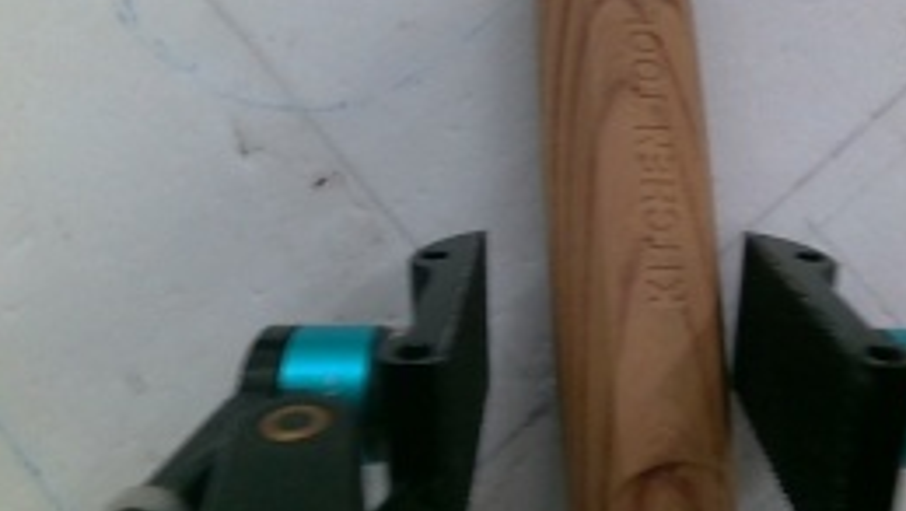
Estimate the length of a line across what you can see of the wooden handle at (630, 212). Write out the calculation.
Physical size ≈ 2.0 cm
Opposite edges: (550, 219), (710, 207)
Apparent size = √((710 - 550)² + (219 - 207)²) = 160 px
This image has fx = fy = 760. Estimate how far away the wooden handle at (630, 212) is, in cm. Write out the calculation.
Distance = focal length × physical size / apparent size = 760 × 2.0 / 160 = 9.5 cm
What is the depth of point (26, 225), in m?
0.114
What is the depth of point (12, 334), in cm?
11.2
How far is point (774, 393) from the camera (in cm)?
8.6
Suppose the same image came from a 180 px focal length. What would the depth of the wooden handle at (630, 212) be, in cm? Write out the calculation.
Distance = focal length × physical size / apparent size = 180 × 2.0 / 160 = 2.2 cm
